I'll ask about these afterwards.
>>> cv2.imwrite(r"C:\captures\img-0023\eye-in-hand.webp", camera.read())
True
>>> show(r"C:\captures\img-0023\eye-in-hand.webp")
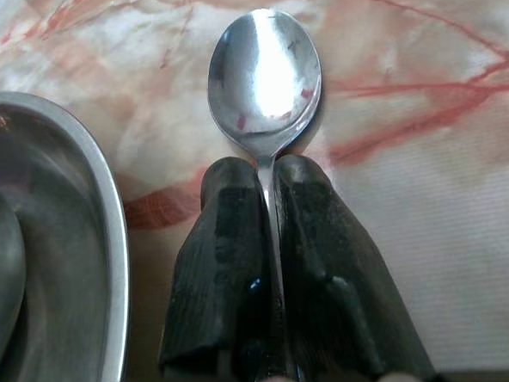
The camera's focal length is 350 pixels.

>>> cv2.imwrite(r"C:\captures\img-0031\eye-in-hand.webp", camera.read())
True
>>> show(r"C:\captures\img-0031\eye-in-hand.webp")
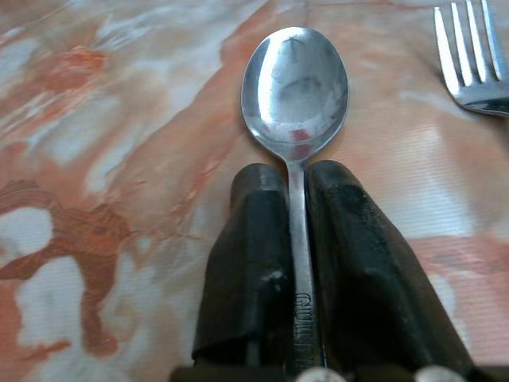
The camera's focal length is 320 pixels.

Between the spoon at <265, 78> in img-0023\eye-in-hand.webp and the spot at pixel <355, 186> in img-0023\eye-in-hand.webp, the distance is 0.050 m.
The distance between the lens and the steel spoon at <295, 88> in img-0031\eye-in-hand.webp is 0.133 m.
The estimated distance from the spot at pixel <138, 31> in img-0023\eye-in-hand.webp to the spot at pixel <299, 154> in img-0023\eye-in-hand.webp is 0.122 m.
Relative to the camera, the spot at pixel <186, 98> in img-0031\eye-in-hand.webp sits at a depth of 0.152 m.
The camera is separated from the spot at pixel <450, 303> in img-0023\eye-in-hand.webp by 0.079 m.
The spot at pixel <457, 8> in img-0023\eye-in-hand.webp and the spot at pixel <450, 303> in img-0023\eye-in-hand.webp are 0.096 m apart.
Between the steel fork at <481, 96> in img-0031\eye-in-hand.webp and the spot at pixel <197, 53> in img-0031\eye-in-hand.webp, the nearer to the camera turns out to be the steel fork at <481, 96> in img-0031\eye-in-hand.webp.
